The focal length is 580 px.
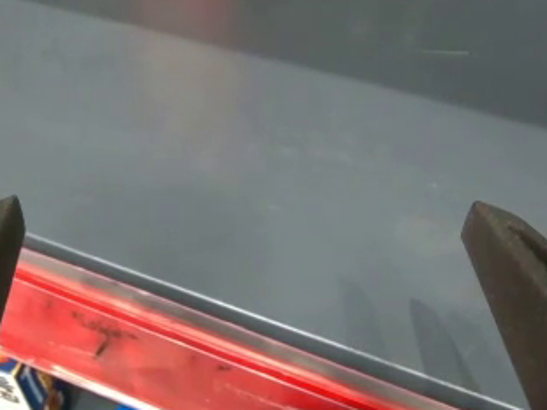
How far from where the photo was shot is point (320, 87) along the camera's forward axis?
246 millimetres

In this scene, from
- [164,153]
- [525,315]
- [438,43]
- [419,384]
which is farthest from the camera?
[438,43]

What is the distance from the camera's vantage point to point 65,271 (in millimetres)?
173

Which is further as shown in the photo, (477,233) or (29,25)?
(29,25)

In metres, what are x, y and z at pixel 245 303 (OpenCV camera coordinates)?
(-0.009, 0.029, 0.174)

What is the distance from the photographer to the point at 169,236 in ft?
0.61

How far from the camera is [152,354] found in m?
0.17

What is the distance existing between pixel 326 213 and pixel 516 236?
0.300ft

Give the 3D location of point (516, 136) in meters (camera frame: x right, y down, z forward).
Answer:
(0.091, -0.026, 0.236)

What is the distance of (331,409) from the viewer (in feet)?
0.53

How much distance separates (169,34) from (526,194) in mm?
161

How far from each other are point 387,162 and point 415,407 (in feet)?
0.30

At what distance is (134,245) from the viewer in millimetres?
183

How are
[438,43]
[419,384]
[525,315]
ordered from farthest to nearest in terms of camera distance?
[438,43] → [419,384] → [525,315]

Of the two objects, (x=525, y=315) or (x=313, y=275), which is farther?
(x=313, y=275)

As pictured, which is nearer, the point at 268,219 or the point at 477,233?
the point at 477,233

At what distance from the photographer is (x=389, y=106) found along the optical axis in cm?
24.2

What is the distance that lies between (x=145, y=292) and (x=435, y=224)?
0.10 m

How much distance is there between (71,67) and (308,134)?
0.10 metres

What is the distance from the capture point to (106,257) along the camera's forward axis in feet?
0.59

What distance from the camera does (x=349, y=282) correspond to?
0.18 meters

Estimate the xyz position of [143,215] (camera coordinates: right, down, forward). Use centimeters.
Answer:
(-4.4, 0.3, 19.2)

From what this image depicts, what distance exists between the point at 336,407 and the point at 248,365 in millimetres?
27
